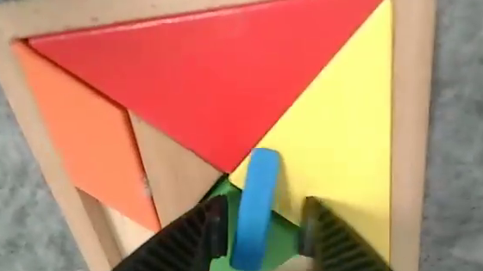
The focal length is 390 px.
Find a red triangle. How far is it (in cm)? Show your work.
Location: (217, 78)
Edges: (208, 11), (233, 169)
Size in the image = sqrt((233 - 208)^2 + (169 - 11)^2) = 160 px
True size ≈ 4.7 cm
Distance = focal length * true size / size in the image = 390 * 4.7 / 160 = 11.5 cm
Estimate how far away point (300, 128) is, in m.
0.114
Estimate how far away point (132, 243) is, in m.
0.151
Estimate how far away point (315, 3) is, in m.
0.098
